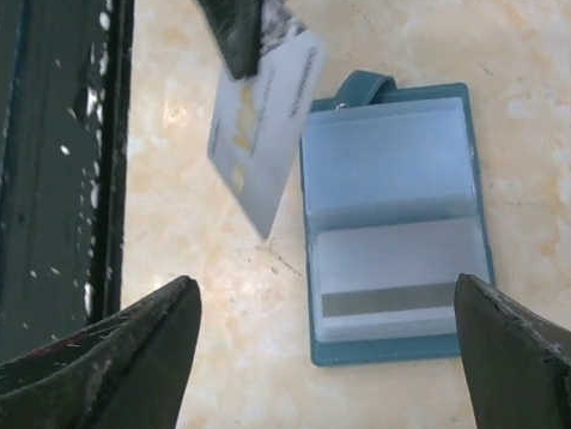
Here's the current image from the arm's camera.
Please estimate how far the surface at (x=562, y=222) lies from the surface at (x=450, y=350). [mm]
98 mm.

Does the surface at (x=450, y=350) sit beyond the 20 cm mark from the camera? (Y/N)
Y.

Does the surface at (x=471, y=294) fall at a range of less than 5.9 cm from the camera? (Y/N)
N.

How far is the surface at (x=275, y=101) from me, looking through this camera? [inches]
6.9 in.

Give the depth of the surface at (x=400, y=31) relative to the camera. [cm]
32.6 cm.

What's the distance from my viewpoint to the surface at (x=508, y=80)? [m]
0.304 m.

